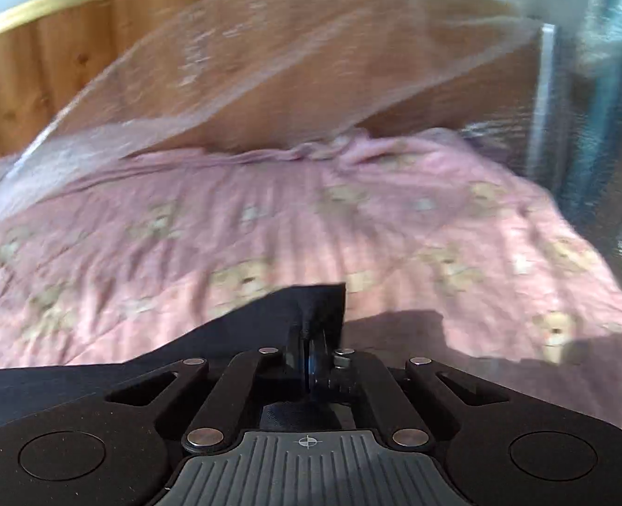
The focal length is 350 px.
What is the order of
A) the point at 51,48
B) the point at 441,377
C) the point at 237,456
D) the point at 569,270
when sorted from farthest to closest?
1. the point at 569,270
2. the point at 51,48
3. the point at 441,377
4. the point at 237,456

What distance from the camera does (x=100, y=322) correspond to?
0.220m

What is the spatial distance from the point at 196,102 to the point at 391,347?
0.906 ft

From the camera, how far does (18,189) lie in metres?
0.267

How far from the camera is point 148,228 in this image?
0.937 feet

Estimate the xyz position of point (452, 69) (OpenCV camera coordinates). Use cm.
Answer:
(15.5, -20.2, 32.1)

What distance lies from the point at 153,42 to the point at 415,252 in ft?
0.978

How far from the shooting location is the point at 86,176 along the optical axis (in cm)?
29.8

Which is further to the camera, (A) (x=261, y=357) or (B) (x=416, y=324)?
(B) (x=416, y=324)

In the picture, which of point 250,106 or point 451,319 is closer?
point 451,319

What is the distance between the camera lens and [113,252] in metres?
0.263

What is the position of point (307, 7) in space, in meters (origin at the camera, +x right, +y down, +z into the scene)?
(-0.003, -0.218, 0.253)

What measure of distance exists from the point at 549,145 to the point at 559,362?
12.71 inches

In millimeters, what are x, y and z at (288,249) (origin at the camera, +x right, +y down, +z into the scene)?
(-18, -3, 280)

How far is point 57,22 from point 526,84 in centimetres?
51.9

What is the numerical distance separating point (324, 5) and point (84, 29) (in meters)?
0.218

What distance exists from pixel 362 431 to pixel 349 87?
0.324 m

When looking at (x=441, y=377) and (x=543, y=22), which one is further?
(x=543, y=22)

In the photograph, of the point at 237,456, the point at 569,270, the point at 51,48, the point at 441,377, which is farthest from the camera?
the point at 569,270

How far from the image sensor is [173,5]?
225mm

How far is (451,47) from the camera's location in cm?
30.3

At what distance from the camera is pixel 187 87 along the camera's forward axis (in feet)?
0.939

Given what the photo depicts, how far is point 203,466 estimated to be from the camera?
4.8 cm
